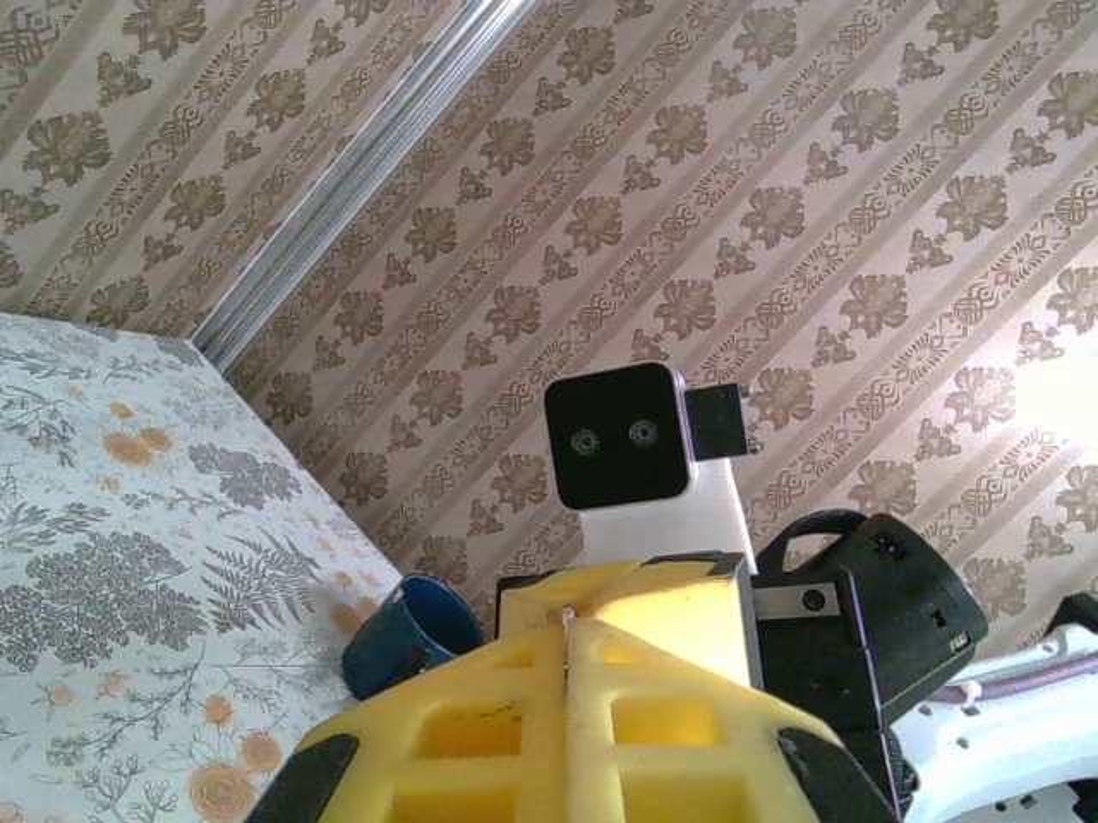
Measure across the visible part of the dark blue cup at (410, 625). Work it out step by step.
True size ≈ 11.0 cm
Edge pixels: (342, 657), (463, 602)
Size in the image = √((463 − 342)² + (657 − 602)²) = 133 px
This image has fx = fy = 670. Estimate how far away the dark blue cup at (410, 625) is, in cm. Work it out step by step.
Depth = focal length × true size / size in the image = 670 × 11.0 / 133 = 55.4 cm
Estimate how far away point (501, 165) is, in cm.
77.6
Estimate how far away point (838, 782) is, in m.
0.056
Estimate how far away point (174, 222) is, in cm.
67.0
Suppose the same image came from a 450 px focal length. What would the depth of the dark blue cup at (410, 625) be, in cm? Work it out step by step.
Depth = focal length × true size / size in the image = 450 × 11.0 / 133 = 37.2 cm
